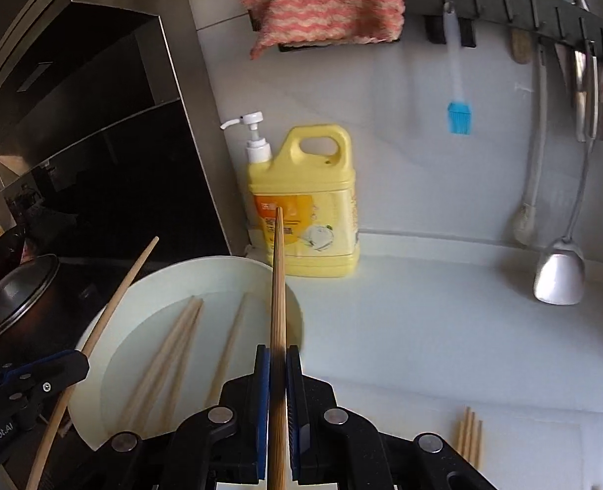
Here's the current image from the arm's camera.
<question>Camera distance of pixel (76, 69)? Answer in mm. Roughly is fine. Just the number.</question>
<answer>353</answer>
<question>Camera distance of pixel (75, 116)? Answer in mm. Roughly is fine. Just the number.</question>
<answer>412</answer>
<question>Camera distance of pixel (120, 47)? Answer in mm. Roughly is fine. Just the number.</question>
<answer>320</answer>
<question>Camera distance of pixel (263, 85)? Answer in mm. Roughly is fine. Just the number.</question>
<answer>398</answer>
